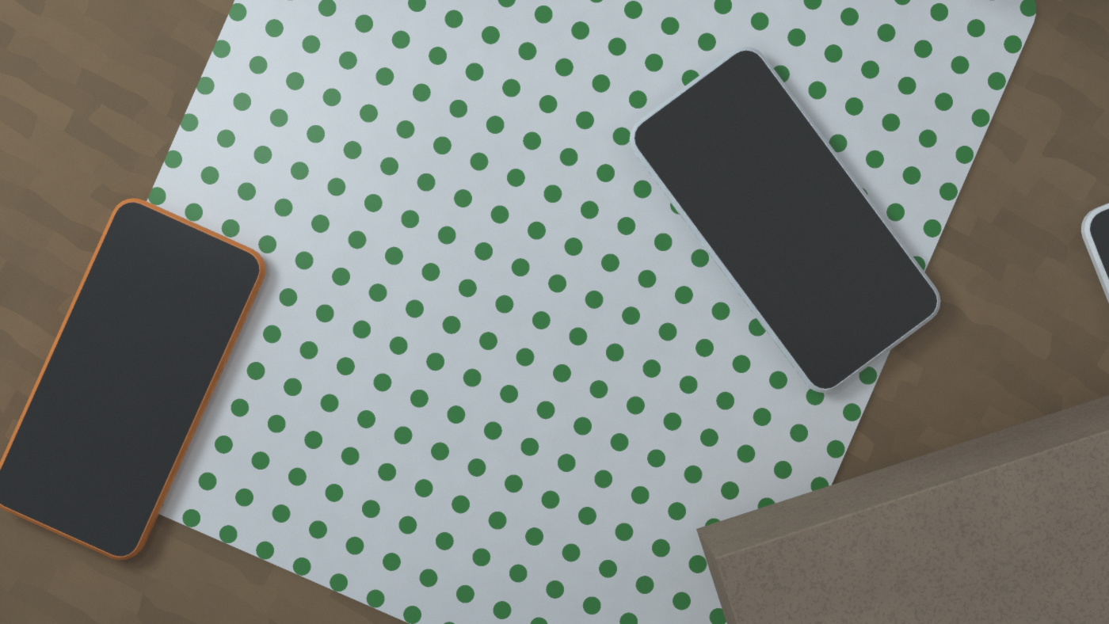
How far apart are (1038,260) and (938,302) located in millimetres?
54

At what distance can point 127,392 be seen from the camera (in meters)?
0.750

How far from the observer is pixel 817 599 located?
2.192 ft

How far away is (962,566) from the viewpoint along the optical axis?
2.192ft

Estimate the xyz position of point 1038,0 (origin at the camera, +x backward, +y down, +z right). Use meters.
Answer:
(-0.760, -0.146, 0.227)

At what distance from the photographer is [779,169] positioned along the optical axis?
75.0 cm

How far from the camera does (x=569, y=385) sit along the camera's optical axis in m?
0.759

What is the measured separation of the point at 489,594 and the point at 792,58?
0.287 m

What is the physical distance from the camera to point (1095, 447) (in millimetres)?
668

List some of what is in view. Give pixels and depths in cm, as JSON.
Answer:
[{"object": "phone", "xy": [128, 378], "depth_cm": 75.0}]

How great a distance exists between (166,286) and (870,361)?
0.327m

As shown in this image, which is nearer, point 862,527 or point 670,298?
point 862,527

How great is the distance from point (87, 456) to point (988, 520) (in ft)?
1.322

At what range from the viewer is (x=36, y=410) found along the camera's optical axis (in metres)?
0.750

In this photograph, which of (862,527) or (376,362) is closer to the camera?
(862,527)

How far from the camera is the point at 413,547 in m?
0.759

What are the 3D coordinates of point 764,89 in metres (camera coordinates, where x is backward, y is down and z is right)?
(-0.750, -0.103, 0.097)
